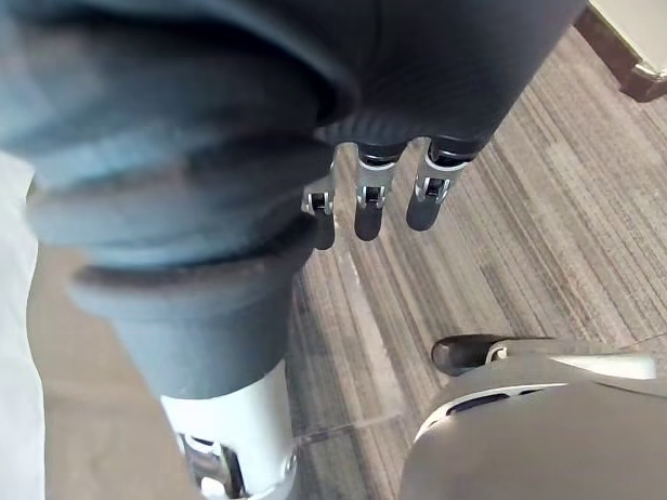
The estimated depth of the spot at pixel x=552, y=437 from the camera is 8.5 cm.
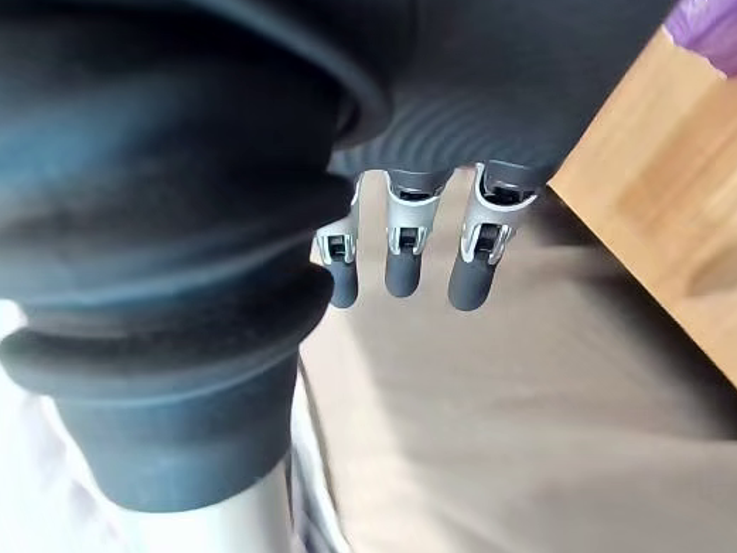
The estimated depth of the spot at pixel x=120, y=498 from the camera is 6.3 cm.
